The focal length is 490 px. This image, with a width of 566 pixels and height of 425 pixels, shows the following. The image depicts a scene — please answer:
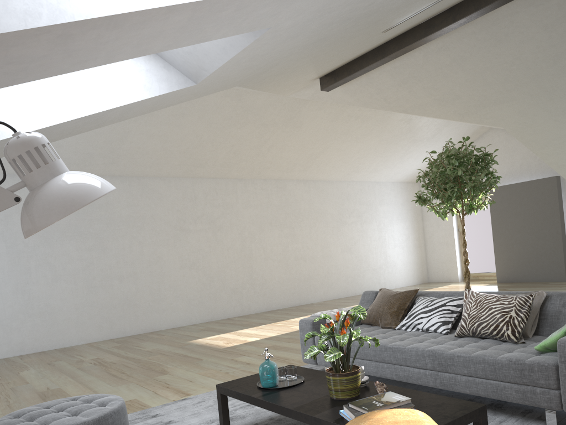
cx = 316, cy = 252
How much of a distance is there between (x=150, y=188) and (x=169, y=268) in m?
1.47

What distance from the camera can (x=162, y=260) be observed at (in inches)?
351

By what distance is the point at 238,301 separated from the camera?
9.84 metres

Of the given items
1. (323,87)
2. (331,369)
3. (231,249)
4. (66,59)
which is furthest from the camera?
(231,249)

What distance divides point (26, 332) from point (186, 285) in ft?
8.78

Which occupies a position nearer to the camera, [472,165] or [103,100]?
[103,100]

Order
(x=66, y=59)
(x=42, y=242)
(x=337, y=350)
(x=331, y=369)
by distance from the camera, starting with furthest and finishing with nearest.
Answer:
(x=42, y=242), (x=331, y=369), (x=337, y=350), (x=66, y=59)

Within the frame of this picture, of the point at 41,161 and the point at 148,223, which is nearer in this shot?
the point at 41,161

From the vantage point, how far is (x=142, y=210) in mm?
8747

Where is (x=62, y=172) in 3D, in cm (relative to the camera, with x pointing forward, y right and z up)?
(77, -40, 13)

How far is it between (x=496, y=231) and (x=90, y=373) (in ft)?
30.2

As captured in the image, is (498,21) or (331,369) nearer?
(331,369)

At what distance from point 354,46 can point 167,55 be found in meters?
2.42

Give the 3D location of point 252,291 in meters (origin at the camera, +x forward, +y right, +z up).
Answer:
(10.05, -1.32, -0.78)

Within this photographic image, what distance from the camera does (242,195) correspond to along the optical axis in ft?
32.9

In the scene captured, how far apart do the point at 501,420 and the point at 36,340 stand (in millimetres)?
7170

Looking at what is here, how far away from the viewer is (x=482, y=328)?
3363mm

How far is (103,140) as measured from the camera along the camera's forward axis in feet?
24.6

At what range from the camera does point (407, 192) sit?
13.2 metres

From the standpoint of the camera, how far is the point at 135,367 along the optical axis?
5.66 m

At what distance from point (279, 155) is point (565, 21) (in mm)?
5548

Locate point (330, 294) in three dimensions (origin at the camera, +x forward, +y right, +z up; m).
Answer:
(11.35, 0.32, -0.96)

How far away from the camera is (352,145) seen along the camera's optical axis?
10285mm
